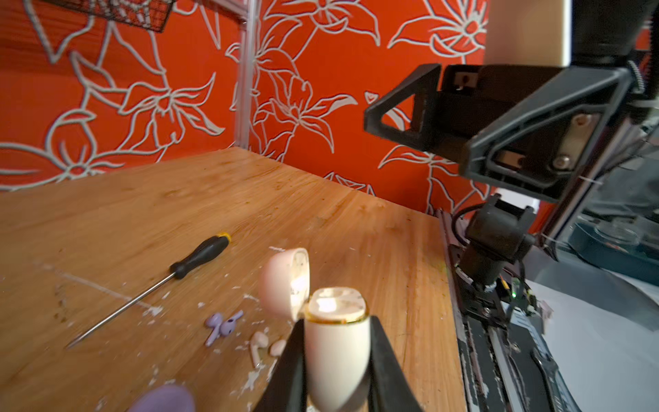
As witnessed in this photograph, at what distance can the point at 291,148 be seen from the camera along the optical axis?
840 millimetres

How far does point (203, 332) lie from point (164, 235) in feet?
0.616

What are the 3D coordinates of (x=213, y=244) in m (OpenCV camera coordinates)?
(-0.178, 0.063, 0.337)

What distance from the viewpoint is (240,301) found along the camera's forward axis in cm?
29.2

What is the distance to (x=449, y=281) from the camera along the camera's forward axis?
42.3 cm

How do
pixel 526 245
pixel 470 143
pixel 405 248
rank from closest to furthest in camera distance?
pixel 470 143, pixel 526 245, pixel 405 248

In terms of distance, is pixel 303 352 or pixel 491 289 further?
pixel 491 289

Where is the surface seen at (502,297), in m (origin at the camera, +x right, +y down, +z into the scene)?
(0.300, 0.166, 0.413)

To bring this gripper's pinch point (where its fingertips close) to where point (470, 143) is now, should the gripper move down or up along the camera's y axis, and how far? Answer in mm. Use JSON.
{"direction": "up", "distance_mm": 74}

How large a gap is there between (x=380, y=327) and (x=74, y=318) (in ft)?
1.073

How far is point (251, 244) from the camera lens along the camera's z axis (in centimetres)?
39.2

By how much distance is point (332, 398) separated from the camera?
61mm

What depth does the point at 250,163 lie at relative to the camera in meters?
0.709

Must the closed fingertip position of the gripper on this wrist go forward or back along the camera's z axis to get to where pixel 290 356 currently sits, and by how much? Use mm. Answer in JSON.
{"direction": "back", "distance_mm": 25}

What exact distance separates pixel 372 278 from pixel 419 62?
0.559m

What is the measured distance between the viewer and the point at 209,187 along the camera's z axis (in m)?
0.529

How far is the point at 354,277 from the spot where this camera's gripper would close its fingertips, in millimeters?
294

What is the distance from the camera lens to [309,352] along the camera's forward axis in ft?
0.229

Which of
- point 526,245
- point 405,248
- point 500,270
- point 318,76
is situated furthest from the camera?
point 318,76

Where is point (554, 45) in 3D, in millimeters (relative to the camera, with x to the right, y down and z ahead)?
(125, -81, 131)

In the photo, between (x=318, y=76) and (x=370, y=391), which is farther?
(x=318, y=76)

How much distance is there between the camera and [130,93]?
51.3 centimetres

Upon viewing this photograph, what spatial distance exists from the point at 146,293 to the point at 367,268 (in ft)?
1.015

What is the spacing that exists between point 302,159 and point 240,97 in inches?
11.63

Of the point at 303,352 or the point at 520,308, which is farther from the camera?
the point at 520,308

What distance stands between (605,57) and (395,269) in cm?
34.2

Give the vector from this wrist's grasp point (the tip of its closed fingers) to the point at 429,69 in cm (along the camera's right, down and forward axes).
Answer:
(7.3, -14.2, 8.1)
